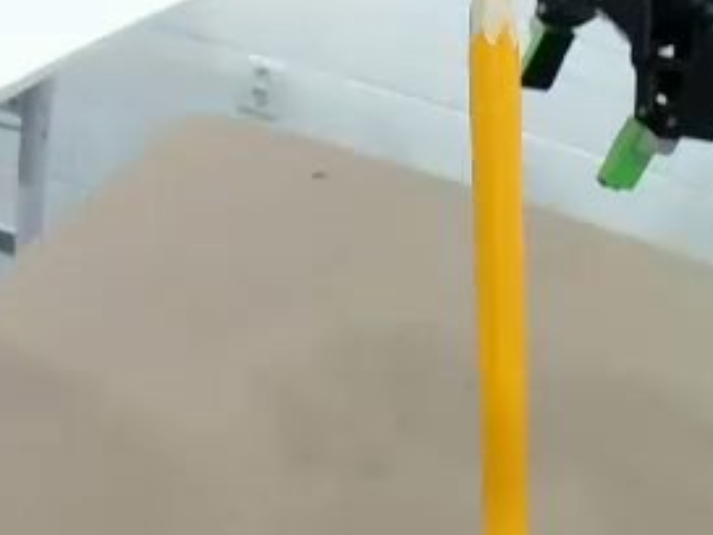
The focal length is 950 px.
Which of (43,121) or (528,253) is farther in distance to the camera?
(43,121)

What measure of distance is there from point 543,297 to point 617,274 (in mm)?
97

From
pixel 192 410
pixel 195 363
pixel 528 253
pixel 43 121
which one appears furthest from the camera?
pixel 43 121

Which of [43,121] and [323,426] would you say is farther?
[43,121]

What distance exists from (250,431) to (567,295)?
0.30 m

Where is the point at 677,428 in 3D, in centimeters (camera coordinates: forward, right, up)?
(58.0, 20.6, -10.2)

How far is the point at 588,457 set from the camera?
0.54 metres

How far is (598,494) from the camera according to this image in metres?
0.51

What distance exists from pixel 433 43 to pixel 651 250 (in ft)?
3.25

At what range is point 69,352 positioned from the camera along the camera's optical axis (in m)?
0.53

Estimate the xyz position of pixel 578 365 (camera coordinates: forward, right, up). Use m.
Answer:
(0.620, 0.148, -0.065)

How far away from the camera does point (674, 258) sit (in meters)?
0.81

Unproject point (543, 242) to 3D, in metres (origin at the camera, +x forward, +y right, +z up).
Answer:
(0.765, 0.152, 0.022)

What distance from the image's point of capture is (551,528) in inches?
18.79

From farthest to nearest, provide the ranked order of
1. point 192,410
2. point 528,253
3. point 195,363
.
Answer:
1. point 528,253
2. point 195,363
3. point 192,410

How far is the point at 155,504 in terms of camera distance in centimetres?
44.0

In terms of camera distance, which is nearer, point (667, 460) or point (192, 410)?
point (192, 410)

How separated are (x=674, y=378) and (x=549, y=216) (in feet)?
0.75

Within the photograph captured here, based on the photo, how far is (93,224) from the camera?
65.0 cm

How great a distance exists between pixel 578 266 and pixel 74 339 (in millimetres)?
399

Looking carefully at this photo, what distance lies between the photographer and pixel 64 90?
1.97m

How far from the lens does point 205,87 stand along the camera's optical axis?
187.4 cm

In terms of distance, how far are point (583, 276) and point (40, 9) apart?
697mm
